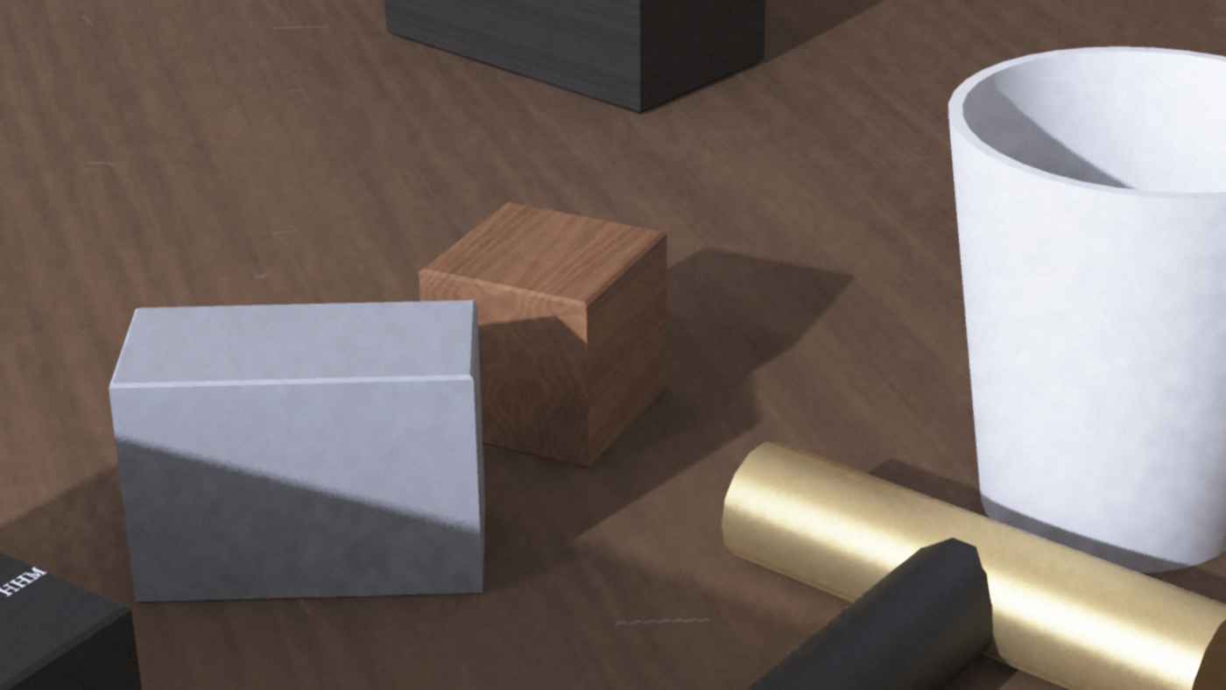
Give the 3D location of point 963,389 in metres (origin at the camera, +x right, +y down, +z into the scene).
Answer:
(0.089, 0.011, 0.582)

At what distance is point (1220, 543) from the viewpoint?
0.510m

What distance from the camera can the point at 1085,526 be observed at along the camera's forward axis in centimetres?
50.2

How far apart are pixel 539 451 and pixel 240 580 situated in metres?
0.088

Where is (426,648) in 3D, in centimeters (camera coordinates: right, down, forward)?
(-3.9, 6.4, 48.3)

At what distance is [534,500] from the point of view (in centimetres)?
53.6

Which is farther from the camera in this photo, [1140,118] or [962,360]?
[962,360]

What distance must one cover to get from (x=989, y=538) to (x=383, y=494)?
0.418ft

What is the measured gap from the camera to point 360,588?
0.499 m

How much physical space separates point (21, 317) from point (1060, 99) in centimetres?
28.5

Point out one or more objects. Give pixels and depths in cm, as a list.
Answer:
- cup [1098,298]: 46.8 cm

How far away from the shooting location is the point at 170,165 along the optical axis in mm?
717

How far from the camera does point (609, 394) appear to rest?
21.65 inches

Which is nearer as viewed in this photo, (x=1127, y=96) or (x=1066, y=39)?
(x=1127, y=96)

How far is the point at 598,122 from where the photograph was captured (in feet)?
2.444

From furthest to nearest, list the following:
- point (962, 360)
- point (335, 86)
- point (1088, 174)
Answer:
point (335, 86) → point (962, 360) → point (1088, 174)

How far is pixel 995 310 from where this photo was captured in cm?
49.0

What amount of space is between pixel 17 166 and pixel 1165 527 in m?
0.387
